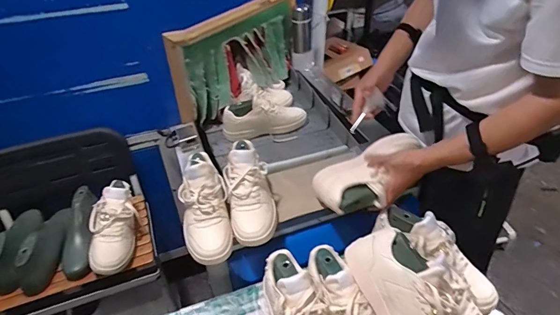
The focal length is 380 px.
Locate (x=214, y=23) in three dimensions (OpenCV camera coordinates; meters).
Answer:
(-0.195, -0.400, 1.118)

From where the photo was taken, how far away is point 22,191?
1.071 meters

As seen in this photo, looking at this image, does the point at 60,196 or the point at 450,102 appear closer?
the point at 450,102

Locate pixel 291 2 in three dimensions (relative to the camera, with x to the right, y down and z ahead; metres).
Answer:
(0.039, -0.551, 1.331)

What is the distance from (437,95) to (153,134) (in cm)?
83.4

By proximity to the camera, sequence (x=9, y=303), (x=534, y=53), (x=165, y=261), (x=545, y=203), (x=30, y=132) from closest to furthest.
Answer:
(x=534, y=53), (x=9, y=303), (x=30, y=132), (x=165, y=261), (x=545, y=203)

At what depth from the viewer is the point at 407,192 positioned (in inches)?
38.98

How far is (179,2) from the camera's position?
117.8 centimetres

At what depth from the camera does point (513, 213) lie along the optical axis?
1957 millimetres

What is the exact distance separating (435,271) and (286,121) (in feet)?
2.260

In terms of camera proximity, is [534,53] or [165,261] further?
[165,261]

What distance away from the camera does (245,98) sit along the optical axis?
1.216 meters

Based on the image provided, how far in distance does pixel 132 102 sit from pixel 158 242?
0.578m

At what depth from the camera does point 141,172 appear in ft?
4.037

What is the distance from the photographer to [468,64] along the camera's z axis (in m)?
0.702

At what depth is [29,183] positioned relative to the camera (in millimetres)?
1072

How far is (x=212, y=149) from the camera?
1.165 m

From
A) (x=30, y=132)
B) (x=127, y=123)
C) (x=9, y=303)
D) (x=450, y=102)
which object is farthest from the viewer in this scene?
(x=127, y=123)

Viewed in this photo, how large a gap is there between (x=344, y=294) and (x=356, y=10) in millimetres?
2203

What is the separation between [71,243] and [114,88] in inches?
17.29

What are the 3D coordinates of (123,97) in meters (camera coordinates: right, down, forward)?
(-0.471, -0.180, 1.128)

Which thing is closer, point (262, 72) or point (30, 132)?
point (30, 132)

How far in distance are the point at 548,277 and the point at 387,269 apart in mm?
1365
